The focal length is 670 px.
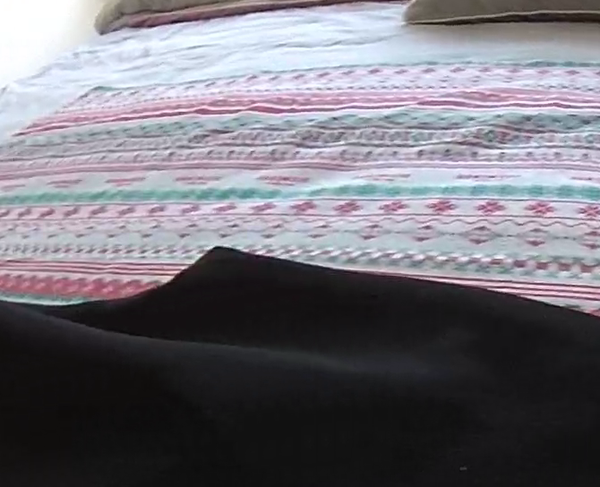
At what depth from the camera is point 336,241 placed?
0.343 metres

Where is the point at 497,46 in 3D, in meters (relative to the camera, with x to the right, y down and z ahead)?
(0.202, -0.214, 0.666)

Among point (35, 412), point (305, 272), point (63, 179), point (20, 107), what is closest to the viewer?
point (35, 412)

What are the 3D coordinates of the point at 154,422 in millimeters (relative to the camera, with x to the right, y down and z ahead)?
(-51, 61, 224)

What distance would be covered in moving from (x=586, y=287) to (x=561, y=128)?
0.653 ft

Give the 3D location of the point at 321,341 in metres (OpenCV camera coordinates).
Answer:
(0.008, 0.036, 0.245)

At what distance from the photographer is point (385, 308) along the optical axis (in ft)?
0.812

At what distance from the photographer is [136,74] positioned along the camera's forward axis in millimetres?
865

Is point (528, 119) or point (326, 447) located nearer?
point (326, 447)

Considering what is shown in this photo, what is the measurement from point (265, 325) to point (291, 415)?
0.053 meters

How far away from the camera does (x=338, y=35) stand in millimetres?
828

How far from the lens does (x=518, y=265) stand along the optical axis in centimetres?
29.5

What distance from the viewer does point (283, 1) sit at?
1110 mm

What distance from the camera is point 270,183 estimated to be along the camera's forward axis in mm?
433

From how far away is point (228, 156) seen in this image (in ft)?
1.608

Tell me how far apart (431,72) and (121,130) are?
0.953 ft

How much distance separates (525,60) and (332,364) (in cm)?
48.4

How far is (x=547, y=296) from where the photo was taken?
268mm

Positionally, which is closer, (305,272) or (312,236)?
(305,272)

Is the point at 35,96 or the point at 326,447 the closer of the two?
the point at 326,447

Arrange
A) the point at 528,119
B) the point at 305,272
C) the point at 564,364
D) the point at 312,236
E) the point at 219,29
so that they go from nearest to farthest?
1. the point at 564,364
2. the point at 305,272
3. the point at 312,236
4. the point at 528,119
5. the point at 219,29

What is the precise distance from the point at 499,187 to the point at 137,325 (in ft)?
0.692

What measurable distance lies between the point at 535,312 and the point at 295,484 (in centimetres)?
10.3
